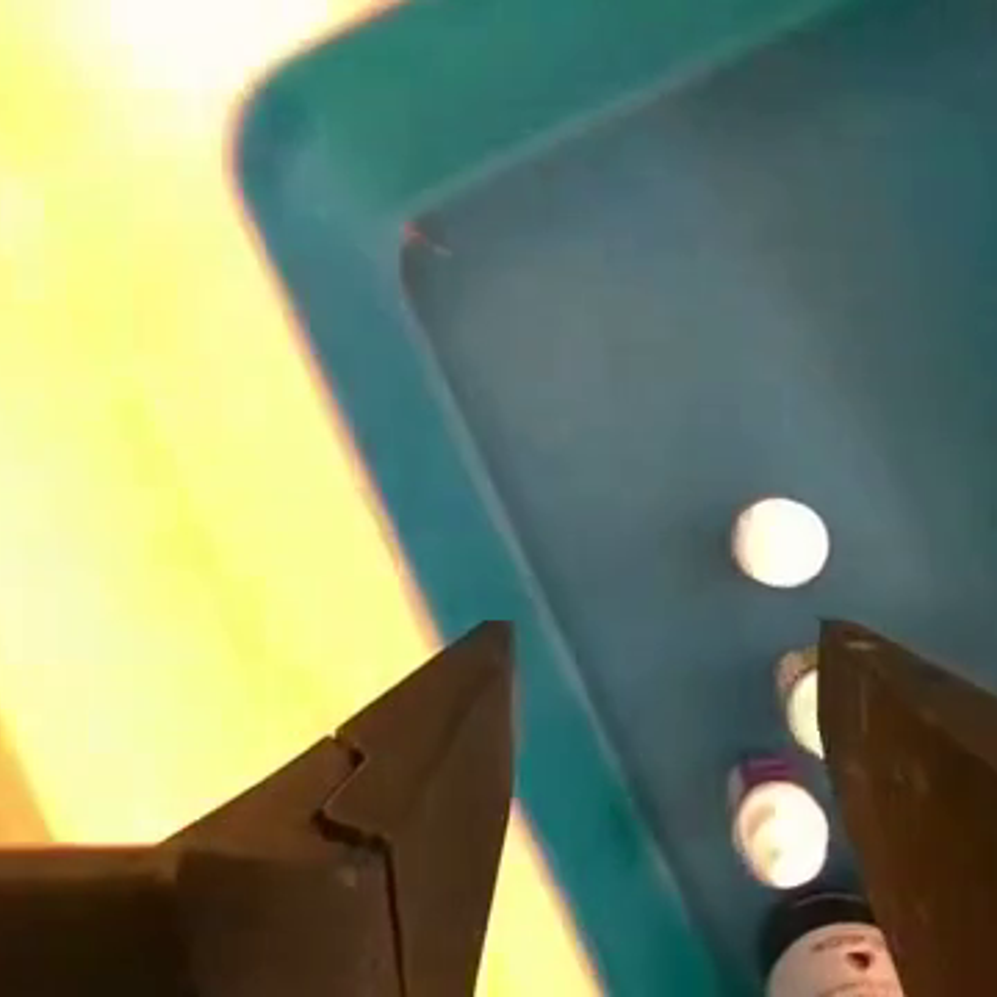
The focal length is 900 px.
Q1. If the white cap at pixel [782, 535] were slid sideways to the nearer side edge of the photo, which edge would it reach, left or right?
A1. right

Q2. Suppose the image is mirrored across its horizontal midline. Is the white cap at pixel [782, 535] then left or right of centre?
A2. right

